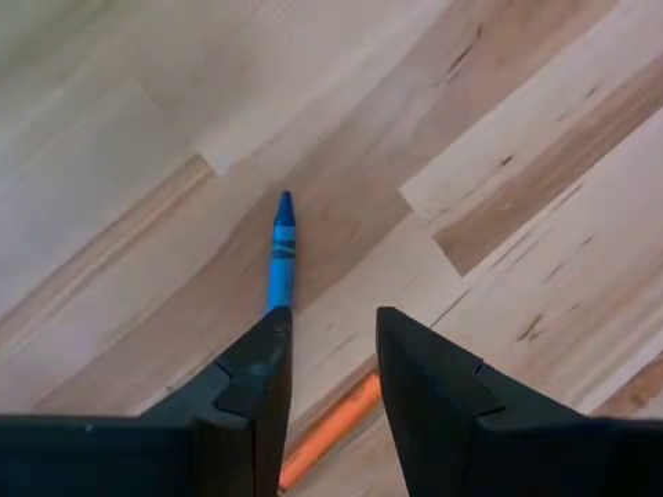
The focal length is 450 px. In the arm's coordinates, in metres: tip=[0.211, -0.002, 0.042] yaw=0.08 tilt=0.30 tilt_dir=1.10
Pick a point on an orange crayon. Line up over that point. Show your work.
Orange crayon: at (329, 428)
Spot straight below the gripper: (302, 289)
Gap right in the picture: about 0.011 m
Gap up in the picture: about -0.056 m
Picture right, in the arm's axes = (cos(yaw), sin(yaw)) = (cos(0.08), sin(0.08)) = (0.997, 0.080)
Picture up, in the arm's axes = (-sin(yaw), cos(yaw)) = (-0.080, 0.997)
Move = gap right * picture right + gap up * picture up = 0.011 * (0.997, 0.080) + (-0.056) * (-0.080, 0.997) = (0.015, -0.055) m
Goal = tip + move = (0.211, -0.002) + (0.015, -0.055) = (0.226, -0.057) m
Length of the move = sqrt(0.015^2 + (-0.055)^2) = 0.057 m
Lined up before moving (within 0.02 m)? 0.057 >= 0.02, so no
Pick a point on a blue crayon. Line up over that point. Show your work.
Blue crayon: at (283, 256)
Spot straight below the gripper: (302, 289)
Gap right in the picture: about -0.007 m
Gap up in the picture: about 0.013 m
Picture right, in the arm's axes = (cos(yaw), sin(yaw)) = (cos(0.08), sin(0.08)) = (0.997, 0.080)
Picture up, in the arm's axes = (-sin(yaw), cos(yaw)) = (-0.080, 0.997)
Move = gap right * picture right + gap up * picture up = -0.007 * (0.997, 0.080) + 0.013 * (-0.080, 0.997) = (-0.008, 0.012) m
Goal = tip + move = (0.211, -0.002) + (-0.008, 0.012) = (0.203, 0.010) m
Length of the move = sqrt((-0.008)^2 + 0.012^2) = 0.014 m
Lined up before moving (within 0.02 m)? 0.014 < 0.02, so yes
